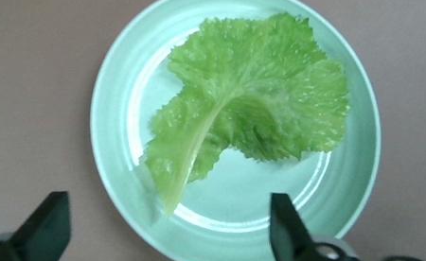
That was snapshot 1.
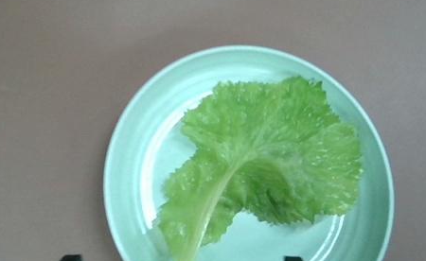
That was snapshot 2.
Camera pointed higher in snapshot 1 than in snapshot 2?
No
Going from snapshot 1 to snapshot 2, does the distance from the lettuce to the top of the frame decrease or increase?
Increase
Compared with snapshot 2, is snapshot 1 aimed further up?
No
